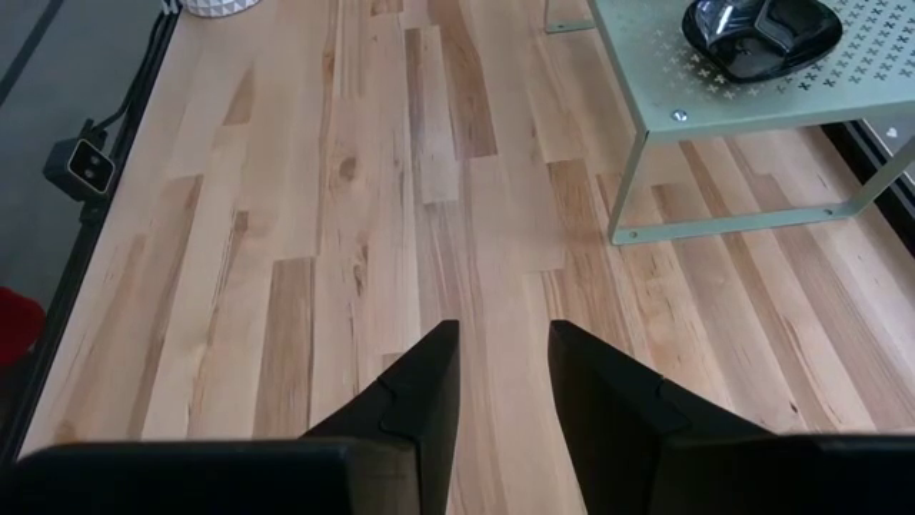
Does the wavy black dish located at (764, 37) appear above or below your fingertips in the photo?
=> Above.
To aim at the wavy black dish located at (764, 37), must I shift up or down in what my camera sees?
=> Up.
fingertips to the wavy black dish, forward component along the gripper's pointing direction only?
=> 223 mm.
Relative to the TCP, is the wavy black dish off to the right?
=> Yes.
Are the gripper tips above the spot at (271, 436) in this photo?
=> Yes.
